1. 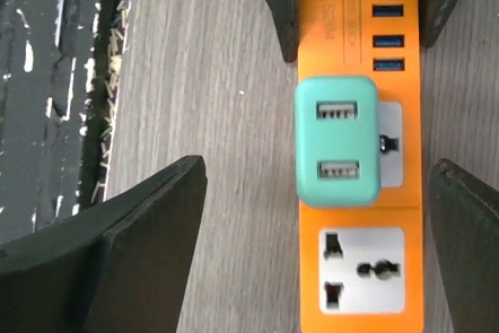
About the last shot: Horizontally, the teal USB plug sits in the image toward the right.
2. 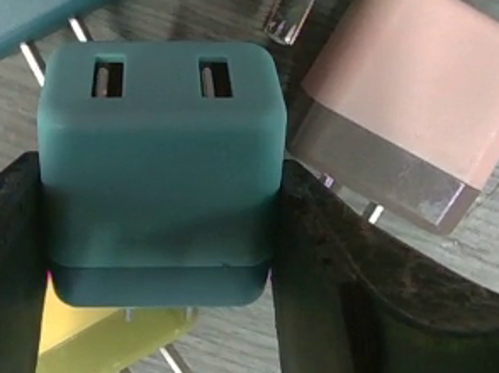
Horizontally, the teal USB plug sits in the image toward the left.
